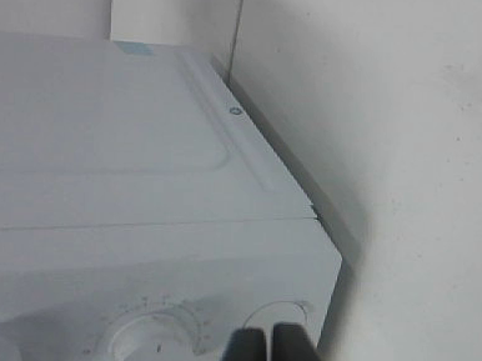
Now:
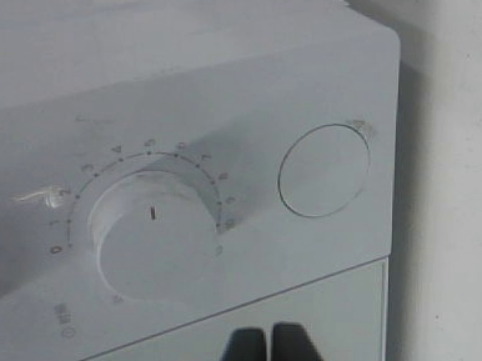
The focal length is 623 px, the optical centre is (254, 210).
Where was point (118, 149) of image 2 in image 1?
[145, 298]
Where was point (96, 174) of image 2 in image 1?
[127, 311]
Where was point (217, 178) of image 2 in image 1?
[202, 323]
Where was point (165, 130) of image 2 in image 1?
[178, 292]
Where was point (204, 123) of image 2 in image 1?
[204, 291]
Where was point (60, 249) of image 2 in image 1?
[89, 352]
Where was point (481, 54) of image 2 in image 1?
[389, 283]
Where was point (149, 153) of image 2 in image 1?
[164, 303]
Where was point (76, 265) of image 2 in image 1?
out of view
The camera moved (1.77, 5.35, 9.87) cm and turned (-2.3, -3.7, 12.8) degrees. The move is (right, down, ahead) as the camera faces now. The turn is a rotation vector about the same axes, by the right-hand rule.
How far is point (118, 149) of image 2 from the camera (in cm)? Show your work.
Same point in image 1: (145, 298)
Lens distortion: small
With the camera's turn undone = (145, 298) rotated by (2.3, 3.7, -12.8) degrees = (205, 289)
Disparity in y = 289 - 149 = 140 px
Pixels from centre = 289 - 210 = 79 px
Depth = (focal length * move down - pixels from centre * move ahead) / disparity = (623 * 5.35 - 79 * 9.87) / 140 = (3333.05 - 779.73) / 140 = 2553.32 / 140 = 18.2 cm
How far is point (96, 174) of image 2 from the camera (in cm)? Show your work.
Same point in image 1: (127, 311)
Lens distortion: small
With the camera's turn undone = (127, 311) rotated by (2.3, 3.7, -12.8) degrees = (191, 306)
Disparity in y = 306 - 174 = 132 px
Pixels from centre = 306 - 210 = 96 px
Depth = (focal length * move down - pixels from centre * move ahead) / disparity = (623 * 5.35 - 96 * 9.87) / 132 = (3333.05 - 947.52) / 132 = 2385.53 / 132 = 18.1 cm
